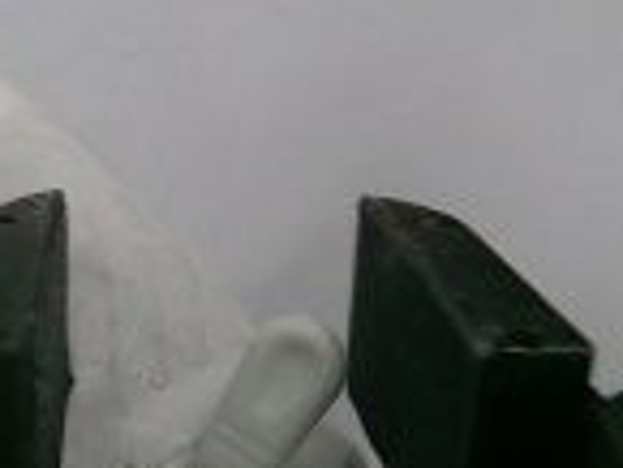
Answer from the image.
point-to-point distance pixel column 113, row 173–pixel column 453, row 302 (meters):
0.097
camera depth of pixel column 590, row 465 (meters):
0.079
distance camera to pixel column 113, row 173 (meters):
0.170
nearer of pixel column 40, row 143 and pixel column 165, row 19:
pixel column 40, row 143
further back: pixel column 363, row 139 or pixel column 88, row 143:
pixel column 363, row 139
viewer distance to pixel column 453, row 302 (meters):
0.088
